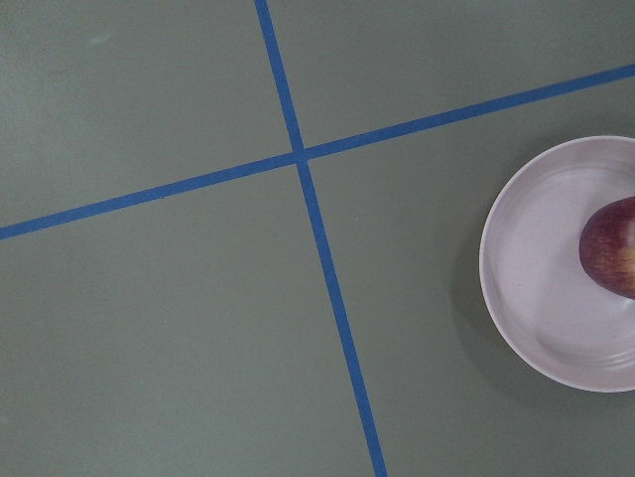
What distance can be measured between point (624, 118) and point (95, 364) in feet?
1.606

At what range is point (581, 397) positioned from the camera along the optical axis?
380 mm

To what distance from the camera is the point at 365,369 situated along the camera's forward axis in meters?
0.385

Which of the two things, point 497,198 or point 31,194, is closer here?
point 497,198

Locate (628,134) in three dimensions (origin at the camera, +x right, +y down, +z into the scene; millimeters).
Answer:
(260, -88, 383)

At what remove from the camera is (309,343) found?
38.6 cm

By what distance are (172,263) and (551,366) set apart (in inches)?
12.54

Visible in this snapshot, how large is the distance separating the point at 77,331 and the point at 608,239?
42.2 cm

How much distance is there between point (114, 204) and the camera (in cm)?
39.1

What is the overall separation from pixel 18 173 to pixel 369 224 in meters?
0.304

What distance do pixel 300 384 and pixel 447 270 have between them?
0.511 ft

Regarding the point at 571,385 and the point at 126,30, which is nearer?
the point at 571,385

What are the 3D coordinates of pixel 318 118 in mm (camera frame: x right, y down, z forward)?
(1, -103, 390)

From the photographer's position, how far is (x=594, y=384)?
0.358 m

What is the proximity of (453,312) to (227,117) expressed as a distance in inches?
9.89

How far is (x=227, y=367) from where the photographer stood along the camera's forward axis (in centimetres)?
38.7

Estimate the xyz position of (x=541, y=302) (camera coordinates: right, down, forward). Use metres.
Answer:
(0.182, 0.051, 0.375)

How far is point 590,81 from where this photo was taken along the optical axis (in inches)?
15.15

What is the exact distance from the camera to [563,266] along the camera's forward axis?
375 millimetres

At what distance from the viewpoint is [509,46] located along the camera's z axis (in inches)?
15.24
